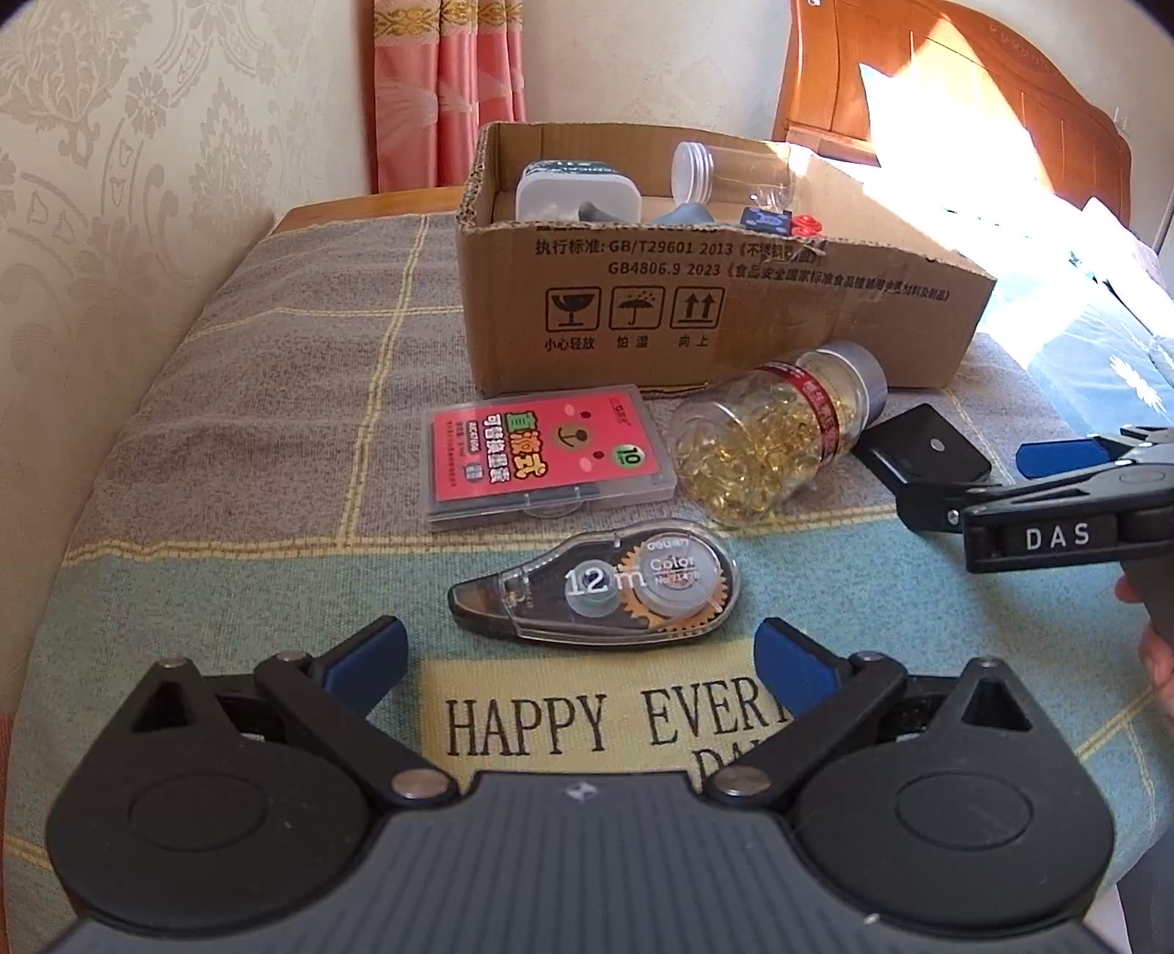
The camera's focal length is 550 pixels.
[request] After rotating the frame by 180°, which direction from the correction tape dispenser, left or right, would you look to find the capsule bottle at <777, 436>?
[reply] left
[request] From the camera's angle, does the correction tape dispenser head right if it's pushed at the capsule bottle at <777, 436>?
[reply] yes
